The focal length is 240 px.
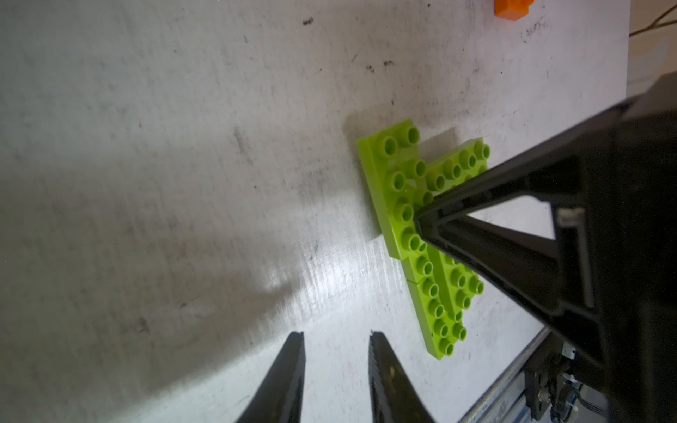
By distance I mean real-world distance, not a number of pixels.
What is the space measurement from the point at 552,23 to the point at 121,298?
379 mm

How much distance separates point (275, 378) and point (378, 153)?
0.322 ft

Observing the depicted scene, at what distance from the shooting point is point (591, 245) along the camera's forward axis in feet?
0.217

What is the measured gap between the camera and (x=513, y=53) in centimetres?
20.0

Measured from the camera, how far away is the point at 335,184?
126 millimetres

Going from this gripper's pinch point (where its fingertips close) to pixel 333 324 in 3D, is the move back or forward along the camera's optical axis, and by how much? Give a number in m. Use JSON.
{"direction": "forward", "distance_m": 0.037}

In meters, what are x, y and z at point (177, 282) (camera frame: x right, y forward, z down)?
(-0.064, 0.094, 0.027)

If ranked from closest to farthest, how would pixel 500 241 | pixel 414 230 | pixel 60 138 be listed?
pixel 60 138, pixel 500 241, pixel 414 230

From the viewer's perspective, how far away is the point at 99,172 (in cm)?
8.1

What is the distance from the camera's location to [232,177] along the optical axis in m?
0.101

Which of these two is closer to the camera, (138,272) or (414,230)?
(138,272)

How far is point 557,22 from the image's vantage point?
0.766 feet

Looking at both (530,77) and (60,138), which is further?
(530,77)

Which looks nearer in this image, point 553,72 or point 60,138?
point 60,138

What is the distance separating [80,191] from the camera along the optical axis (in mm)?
79

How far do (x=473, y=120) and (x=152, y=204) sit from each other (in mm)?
206

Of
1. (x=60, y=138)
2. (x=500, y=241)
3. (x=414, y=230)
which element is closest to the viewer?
(x=60, y=138)

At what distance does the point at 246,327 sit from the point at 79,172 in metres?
0.083

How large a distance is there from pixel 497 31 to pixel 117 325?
0.288 m

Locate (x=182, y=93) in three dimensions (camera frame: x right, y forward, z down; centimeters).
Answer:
(-5.9, 9.0, -4.2)

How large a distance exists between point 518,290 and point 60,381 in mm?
170

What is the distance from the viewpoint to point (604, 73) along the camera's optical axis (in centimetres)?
30.7

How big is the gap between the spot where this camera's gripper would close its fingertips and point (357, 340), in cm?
5.3

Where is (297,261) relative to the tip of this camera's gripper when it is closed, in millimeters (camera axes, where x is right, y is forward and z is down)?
(-20, 23, -27)

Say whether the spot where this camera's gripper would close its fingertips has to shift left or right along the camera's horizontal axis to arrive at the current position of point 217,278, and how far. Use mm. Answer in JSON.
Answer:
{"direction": "left", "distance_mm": 52}

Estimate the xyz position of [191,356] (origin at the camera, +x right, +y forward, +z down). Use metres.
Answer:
(-0.061, 0.099, 0.057)

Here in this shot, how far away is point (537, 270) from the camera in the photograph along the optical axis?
9.7 cm
